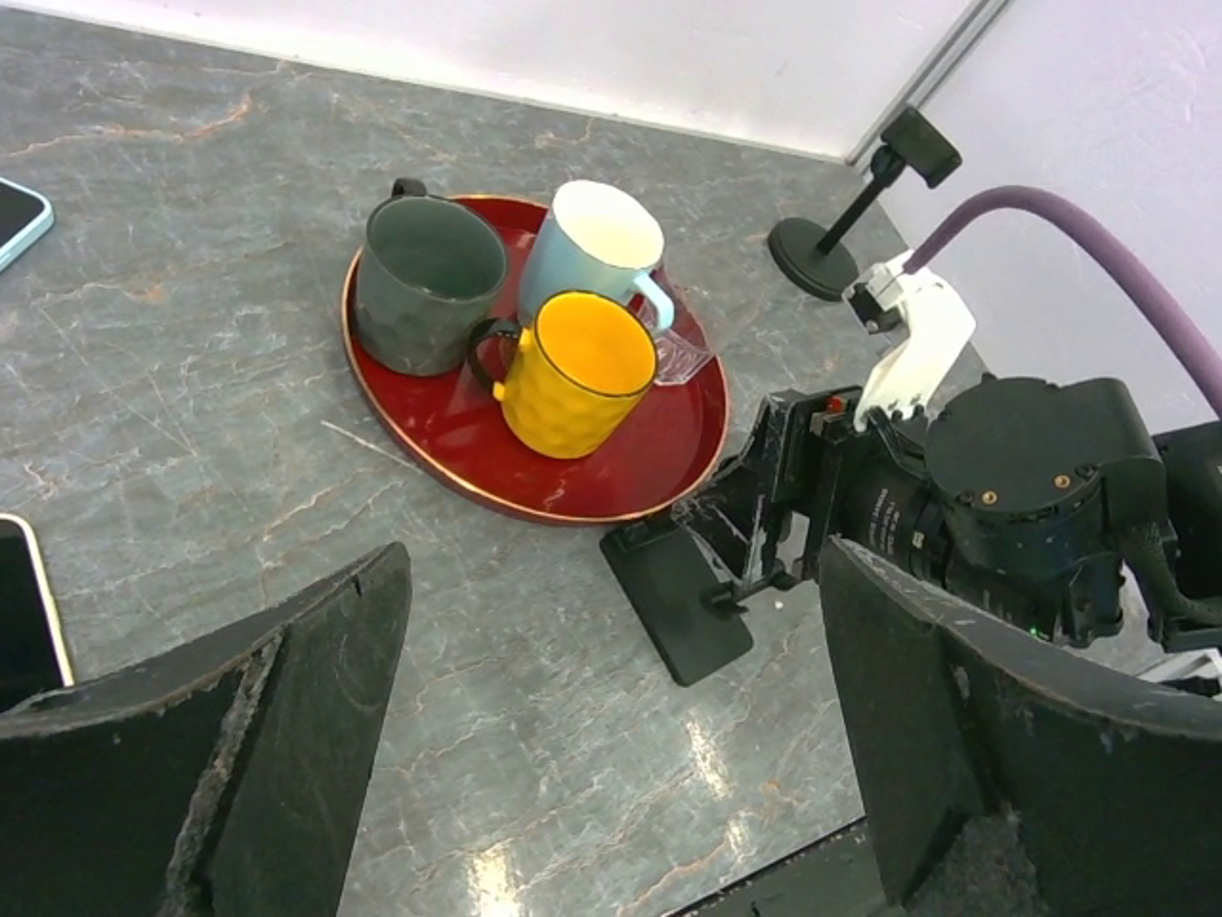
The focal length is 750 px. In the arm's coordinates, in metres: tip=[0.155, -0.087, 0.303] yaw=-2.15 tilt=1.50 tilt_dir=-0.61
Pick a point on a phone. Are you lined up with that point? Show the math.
Phone: pixel (35, 667)
Going straight down, the gripper lands at: (367, 810)
Offset right in the picture: about -0.157 m
Offset up in the picture: about 0.044 m
Picture right, in the arm's axes = (cos(yaw), sin(yaw)) = (cos(-2.15), sin(-2.15)) = (-0.547, -0.837)
Picture up, in the arm's axes = (-sin(yaw), cos(yaw)) = (0.837, -0.547)
Move = offset right * picture right + offset up * picture up = -0.157 * (-0.547, -0.837) + 0.044 * (0.837, -0.547) = (0.123, 0.107) m
Goal = tip + move = (0.155, -0.087) + (0.123, 0.107) = (0.278, 0.020) m
Distance to move = sqrt(0.123^2 + 0.107^2) = 0.163 m
Lined up (within 0.02 m)? 0.163 >= 0.02, so no
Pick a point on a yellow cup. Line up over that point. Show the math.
Yellow cup: pixel (583, 367)
Going straight down, the gripper lands at: (367, 810)
Offset right in the picture: about 0.072 m
Offset up in the picture: about 0.250 m
Picture right, in the arm's axes = (cos(yaw), sin(yaw)) = (cos(-2.15), sin(-2.15)) = (-0.547, -0.837)
Picture up, in the arm's axes = (-sin(yaw), cos(yaw)) = (0.837, -0.547)
Move = offset right * picture right + offset up * picture up = 0.072 * (-0.547, -0.837) + 0.250 * (0.837, -0.547) = (0.170, -0.197) m
Goal = tip + move = (0.155, -0.087) + (0.170, -0.197) = (0.325, -0.284) m
Distance to move = sqrt(0.170^2 + (-0.197)^2) = 0.260 m
Already lined up (within 0.02 m)? 0.260 >= 0.02, so no
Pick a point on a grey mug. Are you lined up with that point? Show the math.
Grey mug: pixel (434, 258)
Going straight down, the gripper lands at: (367, 810)
Offset right in the picture: about -0.029 m (as if seen from straight overhead; perspective puts the point's pixel right of the landing spot)
Offset up in the picture: about 0.337 m
Picture right, in the arm's axes = (cos(yaw), sin(yaw)) = (cos(-2.15), sin(-2.15)) = (-0.547, -0.837)
Picture up, in the arm's axes = (-sin(yaw), cos(yaw)) = (0.837, -0.547)
Move = offset right * picture right + offset up * picture up = -0.029 * (-0.547, -0.837) + 0.337 * (0.837, -0.547) = (0.298, -0.160) m
Goal = tip + move = (0.155, -0.087) + (0.298, -0.160) = (0.453, -0.247) m
Distance to move = sqrt(0.298^2 + (-0.160)^2) = 0.338 m
Lined up (within 0.02 m)? 0.338 >= 0.02, so no
